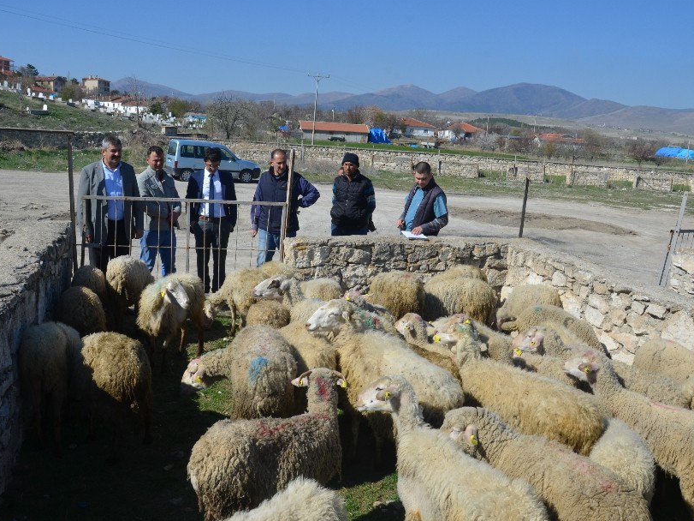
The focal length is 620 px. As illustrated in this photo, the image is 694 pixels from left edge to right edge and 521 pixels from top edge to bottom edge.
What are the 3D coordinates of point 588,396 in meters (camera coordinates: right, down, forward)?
(1.92, 1.08, 4.96)

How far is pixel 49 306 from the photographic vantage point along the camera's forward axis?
6300mm

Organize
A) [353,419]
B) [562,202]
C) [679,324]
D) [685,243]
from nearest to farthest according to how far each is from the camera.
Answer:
[353,419], [679,324], [685,243], [562,202]

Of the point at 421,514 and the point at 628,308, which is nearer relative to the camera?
the point at 421,514

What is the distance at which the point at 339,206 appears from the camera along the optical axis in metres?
9.19

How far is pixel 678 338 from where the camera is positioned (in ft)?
21.8

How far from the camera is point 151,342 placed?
6905mm

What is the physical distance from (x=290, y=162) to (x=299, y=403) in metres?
4.24

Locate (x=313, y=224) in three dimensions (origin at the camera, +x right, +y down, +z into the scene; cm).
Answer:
(-100, -106, 1843)

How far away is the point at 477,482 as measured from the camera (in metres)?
3.66

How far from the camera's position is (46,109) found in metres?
49.5

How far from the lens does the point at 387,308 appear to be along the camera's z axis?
24.9 ft

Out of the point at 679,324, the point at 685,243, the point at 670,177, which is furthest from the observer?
the point at 670,177

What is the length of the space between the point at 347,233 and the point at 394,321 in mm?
2427

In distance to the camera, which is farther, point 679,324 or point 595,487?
point 679,324

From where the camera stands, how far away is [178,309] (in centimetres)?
699

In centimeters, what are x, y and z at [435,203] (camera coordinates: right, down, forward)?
(127, -82, 901)

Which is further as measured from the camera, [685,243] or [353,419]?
[685,243]

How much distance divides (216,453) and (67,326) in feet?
8.05

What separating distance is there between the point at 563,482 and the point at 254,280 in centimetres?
482

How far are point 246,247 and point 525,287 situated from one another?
751 cm

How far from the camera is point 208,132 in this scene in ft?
185

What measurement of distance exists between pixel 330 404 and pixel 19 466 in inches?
96.8
